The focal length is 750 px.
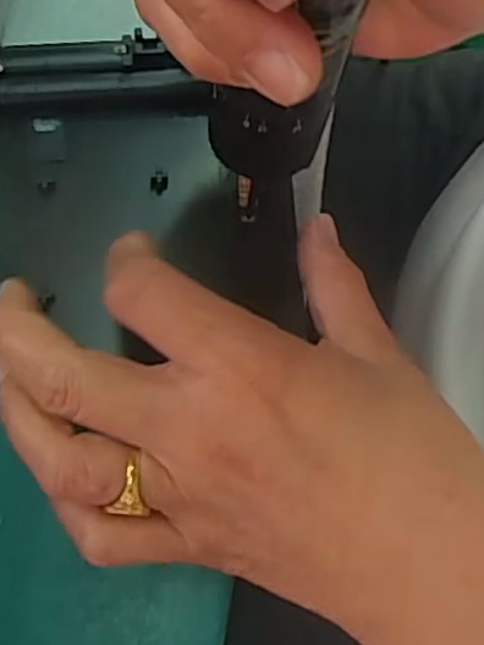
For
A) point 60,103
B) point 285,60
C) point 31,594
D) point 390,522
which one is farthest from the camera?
point 60,103

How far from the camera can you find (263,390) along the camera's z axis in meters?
0.197

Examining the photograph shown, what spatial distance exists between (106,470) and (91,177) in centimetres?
11.8

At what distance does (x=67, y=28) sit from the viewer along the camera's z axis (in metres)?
0.286

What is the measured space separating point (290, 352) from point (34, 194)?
0.120 meters

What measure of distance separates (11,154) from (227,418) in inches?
5.42

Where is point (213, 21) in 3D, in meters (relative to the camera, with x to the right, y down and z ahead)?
(-0.006, -0.062, 0.152)

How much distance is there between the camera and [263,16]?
14.9 centimetres

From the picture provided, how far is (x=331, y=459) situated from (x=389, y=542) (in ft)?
0.081

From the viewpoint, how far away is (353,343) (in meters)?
0.226

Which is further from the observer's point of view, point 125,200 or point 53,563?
point 125,200

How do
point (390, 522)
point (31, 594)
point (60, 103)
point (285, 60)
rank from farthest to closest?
point (60, 103) > point (31, 594) > point (390, 522) > point (285, 60)

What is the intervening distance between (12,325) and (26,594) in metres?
0.086

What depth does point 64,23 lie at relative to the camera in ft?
0.940

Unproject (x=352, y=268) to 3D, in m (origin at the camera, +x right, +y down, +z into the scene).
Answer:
(0.036, -0.018, 0.250)

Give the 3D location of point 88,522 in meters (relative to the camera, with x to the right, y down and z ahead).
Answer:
(-0.044, 0.057, 0.212)

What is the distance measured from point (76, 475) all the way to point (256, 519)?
5.0 centimetres

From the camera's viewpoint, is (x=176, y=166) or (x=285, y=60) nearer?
(x=285, y=60)

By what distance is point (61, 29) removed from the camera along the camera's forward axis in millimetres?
285

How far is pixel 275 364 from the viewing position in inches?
7.90

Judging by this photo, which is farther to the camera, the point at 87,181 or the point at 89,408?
the point at 87,181

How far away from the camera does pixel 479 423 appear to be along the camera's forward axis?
30.9 centimetres

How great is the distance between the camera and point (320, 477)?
196 mm
